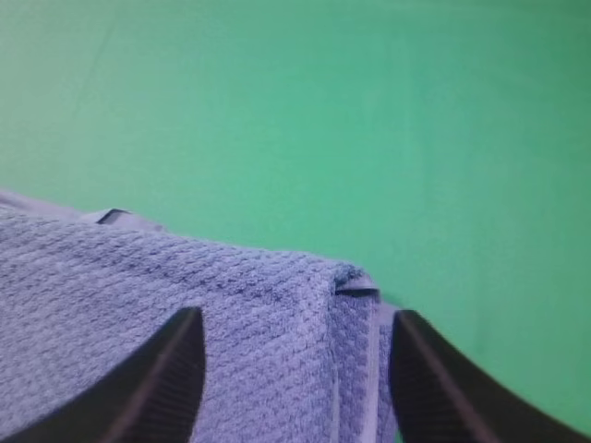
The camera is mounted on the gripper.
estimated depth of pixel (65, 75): 36.6 cm
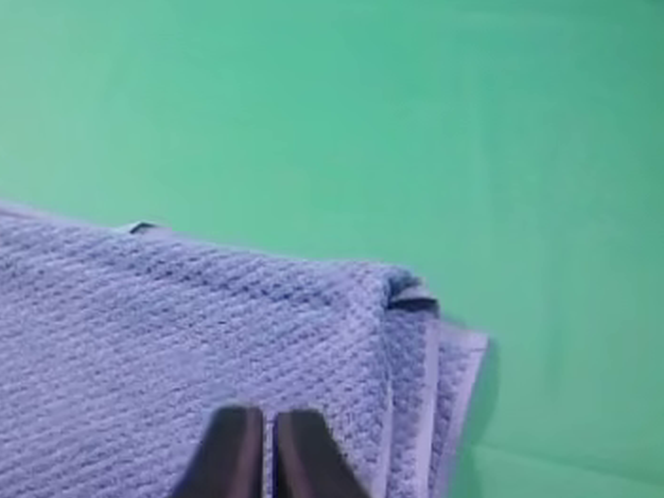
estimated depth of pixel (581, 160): 58.1 cm
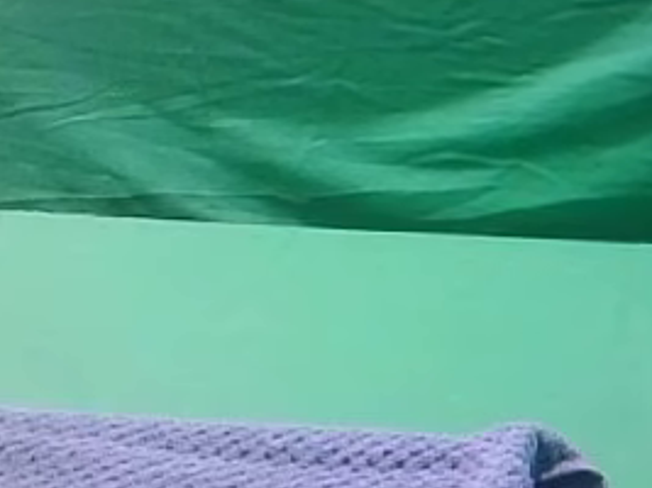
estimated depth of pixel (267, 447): 51.1 cm
